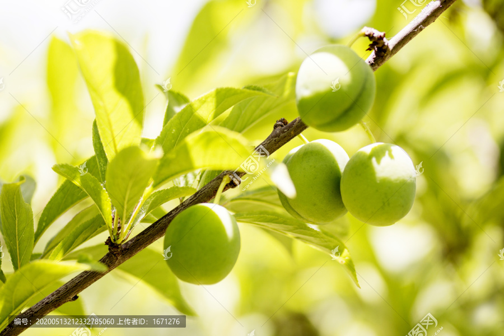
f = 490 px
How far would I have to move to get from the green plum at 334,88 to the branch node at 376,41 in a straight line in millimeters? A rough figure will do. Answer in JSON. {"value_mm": 34}
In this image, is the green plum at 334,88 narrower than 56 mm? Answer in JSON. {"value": true}
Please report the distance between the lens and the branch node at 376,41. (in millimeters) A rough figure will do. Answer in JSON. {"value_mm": 228}
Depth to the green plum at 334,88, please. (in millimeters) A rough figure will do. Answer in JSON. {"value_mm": 217}
